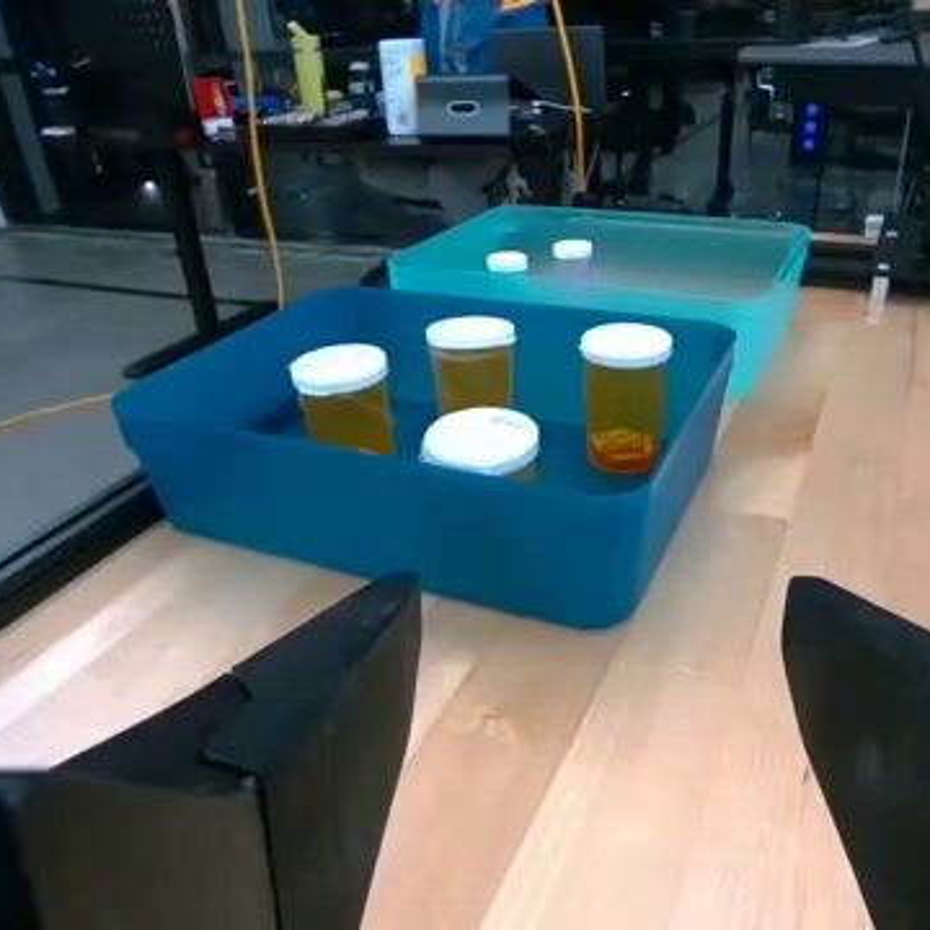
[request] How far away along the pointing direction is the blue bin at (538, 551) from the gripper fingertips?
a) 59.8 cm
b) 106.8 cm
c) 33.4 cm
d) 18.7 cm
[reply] d
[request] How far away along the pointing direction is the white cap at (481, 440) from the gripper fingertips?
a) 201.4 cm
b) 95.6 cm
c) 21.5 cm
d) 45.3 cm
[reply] c
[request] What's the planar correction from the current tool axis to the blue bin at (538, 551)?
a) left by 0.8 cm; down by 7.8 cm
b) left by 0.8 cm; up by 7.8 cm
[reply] a
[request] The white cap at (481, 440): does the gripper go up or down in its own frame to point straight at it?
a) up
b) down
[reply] b
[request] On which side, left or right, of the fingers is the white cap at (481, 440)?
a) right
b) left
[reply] b
